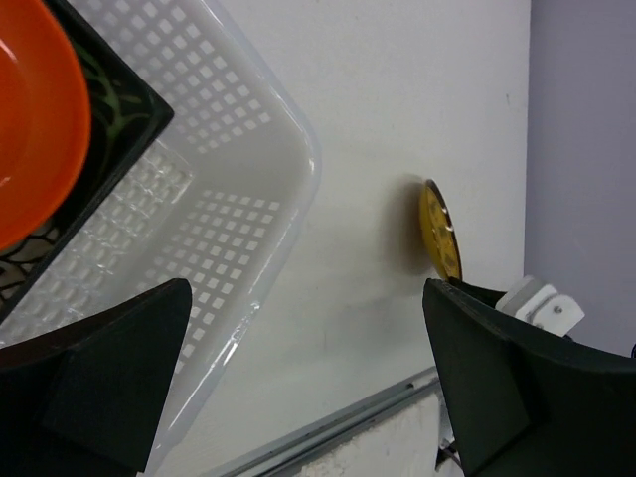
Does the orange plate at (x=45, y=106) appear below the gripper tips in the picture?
no

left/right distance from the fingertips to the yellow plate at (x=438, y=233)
right by 15.4 cm

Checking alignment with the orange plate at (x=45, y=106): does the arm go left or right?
left

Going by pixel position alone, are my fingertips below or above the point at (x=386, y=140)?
below

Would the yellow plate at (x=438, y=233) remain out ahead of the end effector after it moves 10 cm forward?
yes

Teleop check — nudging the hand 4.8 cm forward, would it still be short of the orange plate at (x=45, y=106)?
yes

